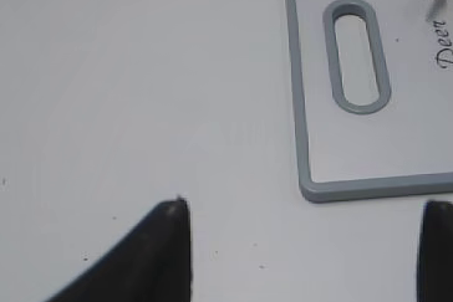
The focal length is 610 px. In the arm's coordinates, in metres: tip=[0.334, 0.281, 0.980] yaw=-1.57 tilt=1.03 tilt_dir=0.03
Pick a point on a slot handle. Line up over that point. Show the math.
Slot handle: pixel (356, 54)
Going straight down, the gripper lands: below the image
Gap right in the image ~ 0.033 m
Gap up in the image ~ 0.243 m
Image right, in the arm's axes = (cos(yaw), sin(yaw)) = (cos(-1.57), sin(-1.57)) = (0.001, -1.000)
Image up, in the arm's axes = (-sin(yaw), cos(yaw)) = (1.000, 0.001)
Move = gap right * image right + gap up * image up = 0.033 * (0.001, -1.000) + 0.243 * (1.000, 0.001) = (0.243, -0.033) m
New position = tip + move = (0.334, 0.281) + (0.243, -0.033) = (0.577, 0.248) m
Distance to move = sqrt(0.243**2 + (-0.033)**2) = 0.245 m
Lined up already (within 0.02 m)? 0.245 >= 0.02, so no
